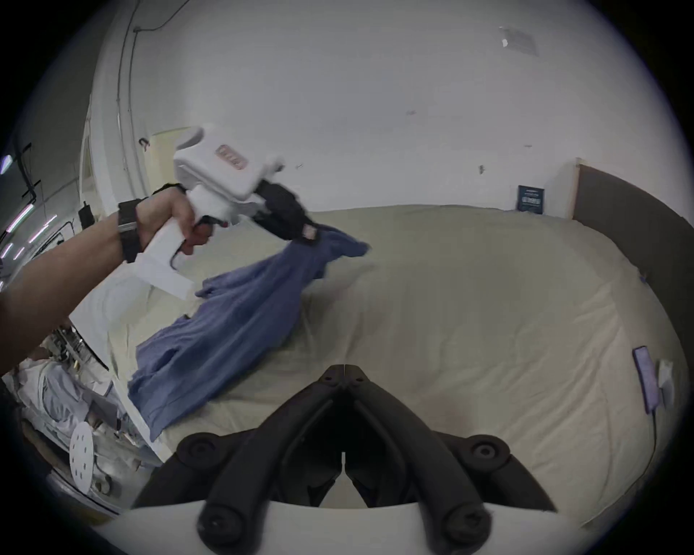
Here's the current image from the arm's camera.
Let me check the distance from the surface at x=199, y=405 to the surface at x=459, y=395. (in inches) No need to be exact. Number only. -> 16
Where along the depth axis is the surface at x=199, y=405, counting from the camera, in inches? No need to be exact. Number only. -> 9
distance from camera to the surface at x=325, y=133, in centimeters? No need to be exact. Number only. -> 91
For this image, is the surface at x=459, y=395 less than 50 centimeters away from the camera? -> Yes
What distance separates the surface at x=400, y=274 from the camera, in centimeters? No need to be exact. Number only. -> 46
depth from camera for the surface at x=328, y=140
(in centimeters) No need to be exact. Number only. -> 93
